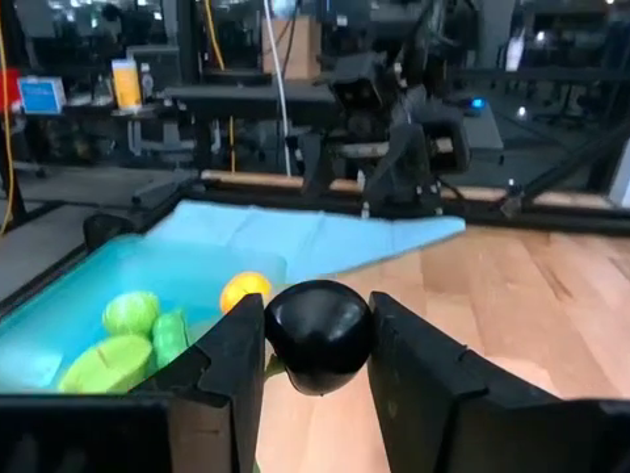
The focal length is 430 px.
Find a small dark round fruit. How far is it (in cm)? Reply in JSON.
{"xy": [319, 319], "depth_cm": 8.9}
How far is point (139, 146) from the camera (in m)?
2.870
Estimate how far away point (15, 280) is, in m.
2.073
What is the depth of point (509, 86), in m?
3.321
